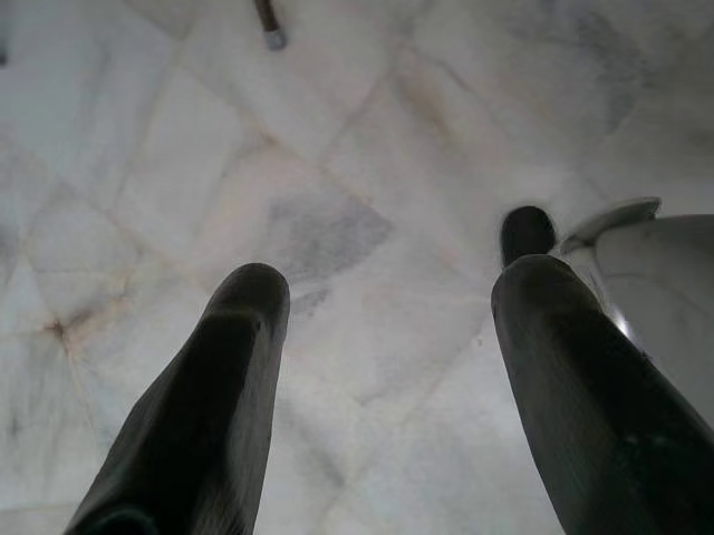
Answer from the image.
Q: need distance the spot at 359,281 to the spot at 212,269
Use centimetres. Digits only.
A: 21.9
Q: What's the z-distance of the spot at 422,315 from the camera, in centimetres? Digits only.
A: 61.2
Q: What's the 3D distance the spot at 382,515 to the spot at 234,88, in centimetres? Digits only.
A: 64.2
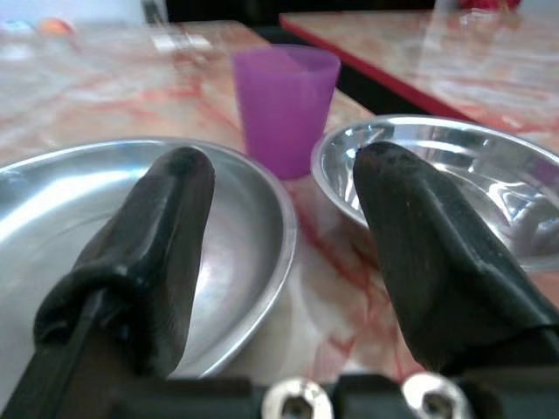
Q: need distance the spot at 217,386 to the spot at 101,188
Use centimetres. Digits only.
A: 19.5
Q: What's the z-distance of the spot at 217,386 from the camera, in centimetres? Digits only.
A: 5.1
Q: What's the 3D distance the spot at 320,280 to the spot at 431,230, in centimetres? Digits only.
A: 12.1
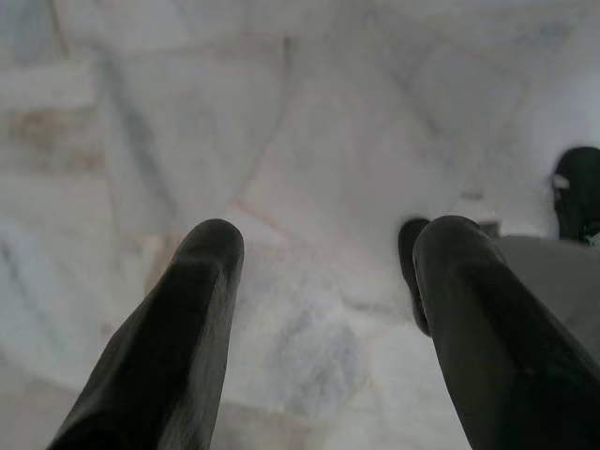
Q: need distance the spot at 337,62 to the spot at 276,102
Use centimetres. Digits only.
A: 11.1
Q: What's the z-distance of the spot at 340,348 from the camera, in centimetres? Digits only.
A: 64.5
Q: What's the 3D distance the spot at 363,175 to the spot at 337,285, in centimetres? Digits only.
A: 18.4
